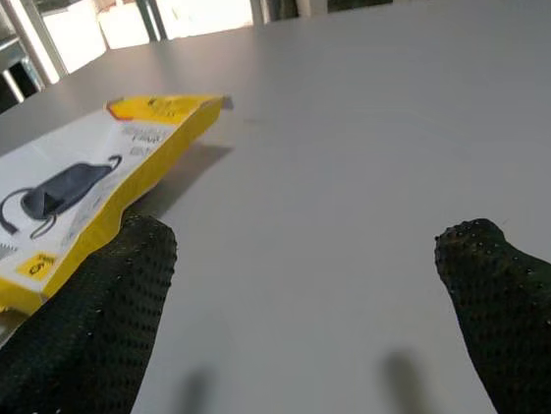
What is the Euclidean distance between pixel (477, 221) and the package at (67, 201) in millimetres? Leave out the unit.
240

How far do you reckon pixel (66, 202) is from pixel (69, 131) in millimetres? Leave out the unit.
58

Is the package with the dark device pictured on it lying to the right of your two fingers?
No, it's on the left.

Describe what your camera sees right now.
Your two dark, bumpy gripper fingers are open over a plain grey surface. On the left lies a white and yellow package with a picture of a dark device and a cord on its front. Bright light comes in from the background at the top left.

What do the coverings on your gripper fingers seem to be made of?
Dark, textured rubber-like material.

